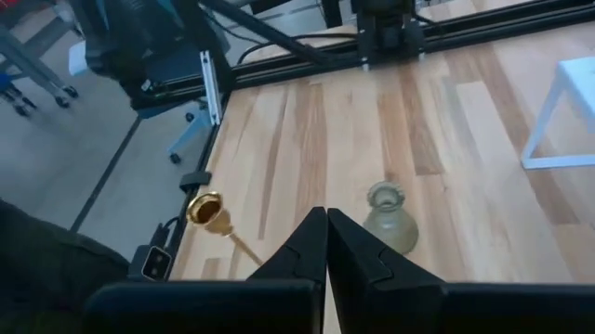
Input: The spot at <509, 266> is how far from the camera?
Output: 0.328 metres
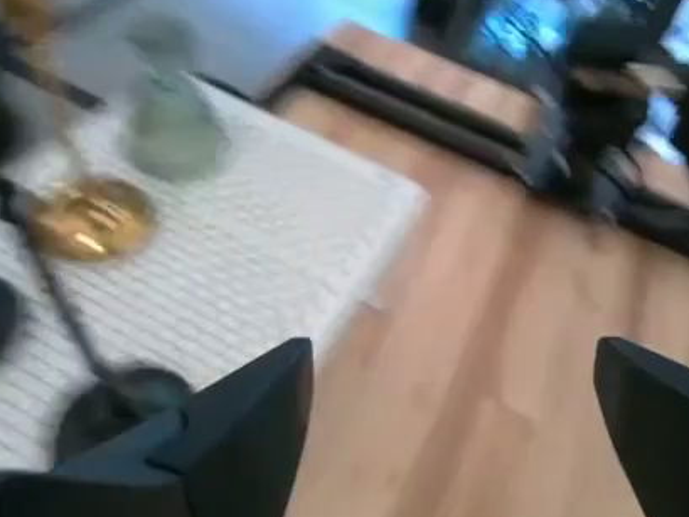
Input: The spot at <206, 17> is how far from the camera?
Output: 2.401 metres
